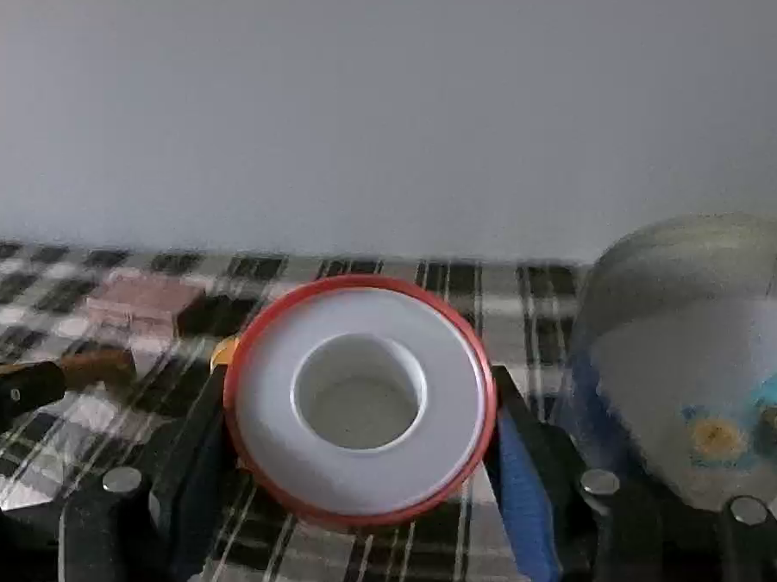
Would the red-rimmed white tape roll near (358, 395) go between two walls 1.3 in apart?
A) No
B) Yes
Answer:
A)
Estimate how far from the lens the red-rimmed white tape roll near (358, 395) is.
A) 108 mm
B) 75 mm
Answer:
A)
